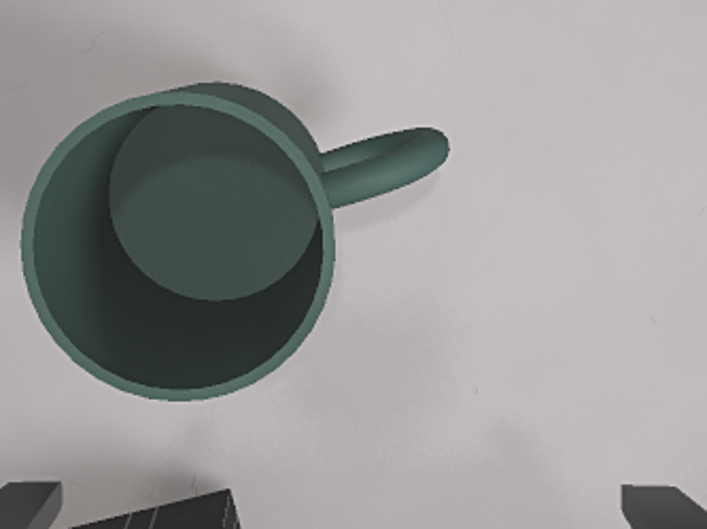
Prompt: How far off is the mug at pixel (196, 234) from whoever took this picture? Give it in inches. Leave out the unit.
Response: 13.9

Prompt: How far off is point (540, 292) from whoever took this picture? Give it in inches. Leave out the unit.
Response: 14.4

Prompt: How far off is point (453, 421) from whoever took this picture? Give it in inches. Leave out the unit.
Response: 14.7

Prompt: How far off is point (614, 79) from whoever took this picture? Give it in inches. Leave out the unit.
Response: 13.8

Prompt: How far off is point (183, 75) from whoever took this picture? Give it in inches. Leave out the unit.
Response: 13.6

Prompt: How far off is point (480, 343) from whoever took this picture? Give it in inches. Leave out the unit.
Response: 14.5

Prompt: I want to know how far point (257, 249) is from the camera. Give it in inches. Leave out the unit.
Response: 13.9

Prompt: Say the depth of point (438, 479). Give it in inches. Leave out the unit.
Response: 14.8

